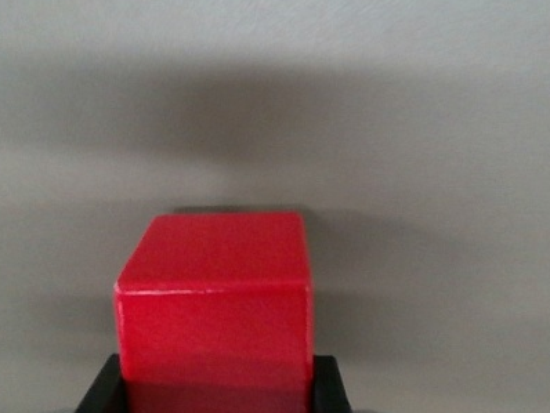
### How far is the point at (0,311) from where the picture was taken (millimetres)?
around 202 millimetres

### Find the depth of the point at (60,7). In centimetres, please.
around 16.6 centimetres

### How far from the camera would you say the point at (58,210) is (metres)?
around 0.189 metres

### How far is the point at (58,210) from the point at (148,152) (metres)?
around 0.040 metres

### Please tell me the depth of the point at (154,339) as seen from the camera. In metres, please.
around 0.135 metres

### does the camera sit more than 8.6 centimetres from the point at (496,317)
yes

